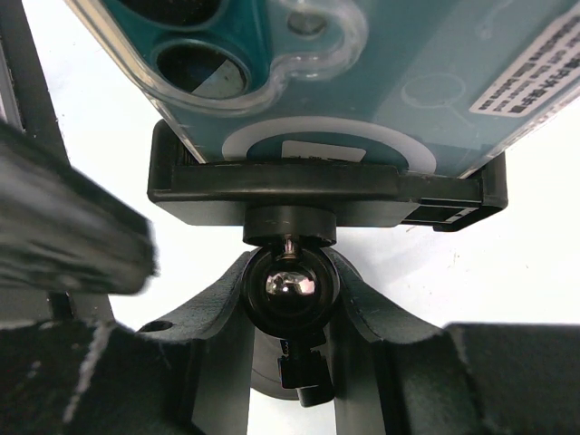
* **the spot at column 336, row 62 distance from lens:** 6.2 cm.
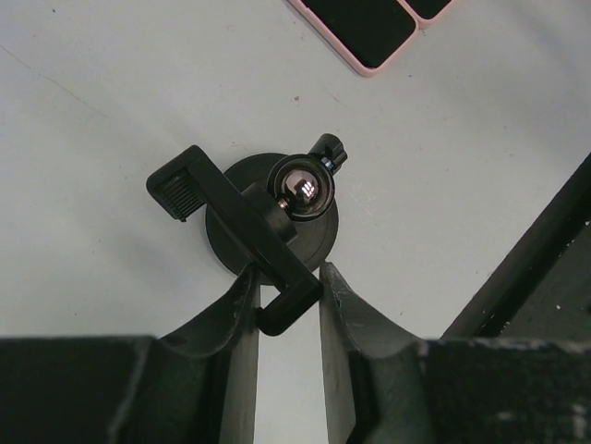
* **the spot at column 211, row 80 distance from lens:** 31.7 cm.
